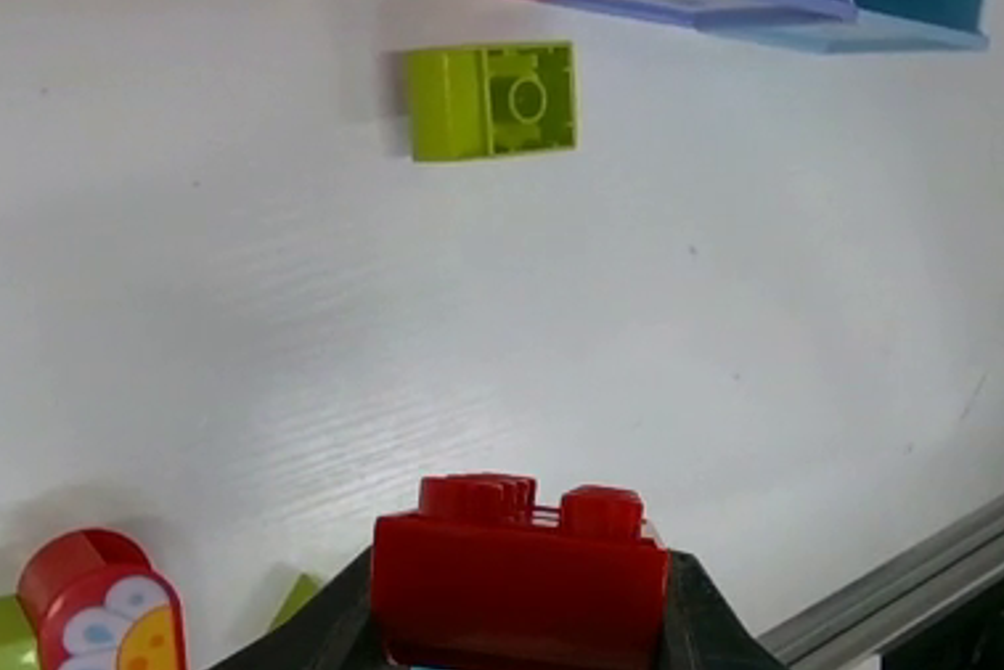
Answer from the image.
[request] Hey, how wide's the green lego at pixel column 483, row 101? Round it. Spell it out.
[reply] three centimetres
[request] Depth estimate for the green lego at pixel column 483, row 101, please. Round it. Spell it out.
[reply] thirty centimetres
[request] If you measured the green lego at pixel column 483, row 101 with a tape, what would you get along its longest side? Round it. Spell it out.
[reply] five centimetres
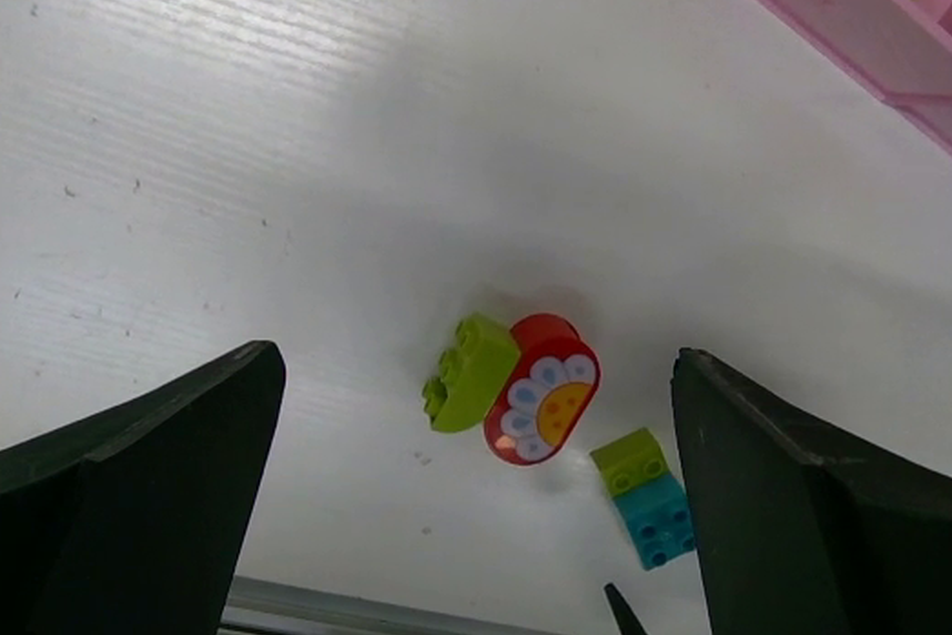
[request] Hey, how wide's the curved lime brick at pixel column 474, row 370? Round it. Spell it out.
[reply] three centimetres
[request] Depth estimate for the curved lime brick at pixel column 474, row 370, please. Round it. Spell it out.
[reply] thirty centimetres
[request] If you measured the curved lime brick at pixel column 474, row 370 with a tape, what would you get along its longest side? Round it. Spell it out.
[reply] five centimetres
